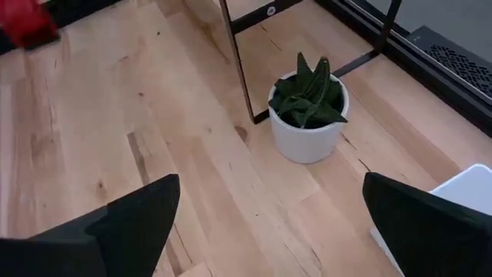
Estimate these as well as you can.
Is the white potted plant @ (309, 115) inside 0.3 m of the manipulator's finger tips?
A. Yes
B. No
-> A.
